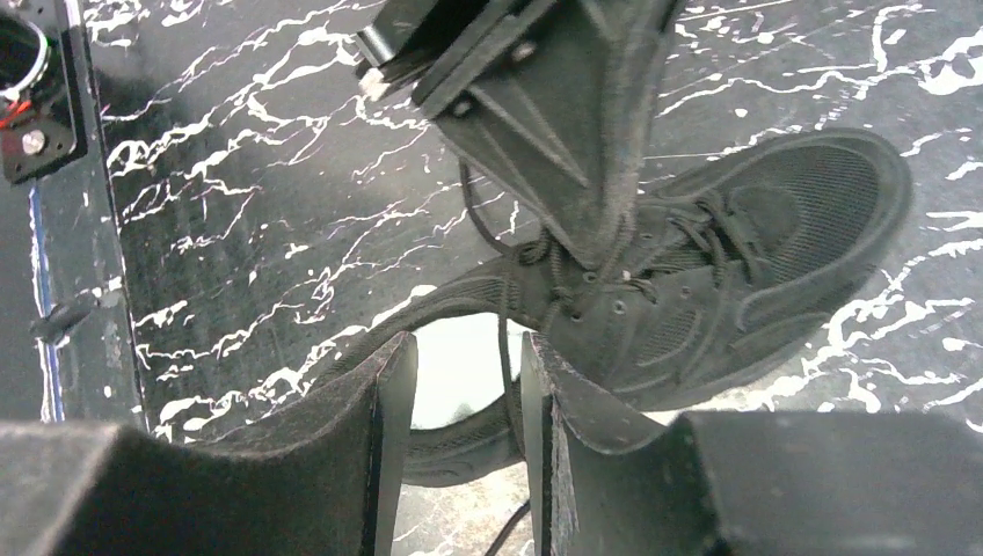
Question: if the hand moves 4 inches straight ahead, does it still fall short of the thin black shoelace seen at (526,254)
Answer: no

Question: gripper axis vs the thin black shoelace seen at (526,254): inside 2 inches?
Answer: yes

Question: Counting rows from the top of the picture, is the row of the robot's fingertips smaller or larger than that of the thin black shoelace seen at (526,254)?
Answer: larger

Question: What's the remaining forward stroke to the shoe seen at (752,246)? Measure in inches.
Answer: 2.2

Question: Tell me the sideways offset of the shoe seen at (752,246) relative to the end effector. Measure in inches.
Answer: right 4.5

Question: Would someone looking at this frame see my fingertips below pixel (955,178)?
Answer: yes

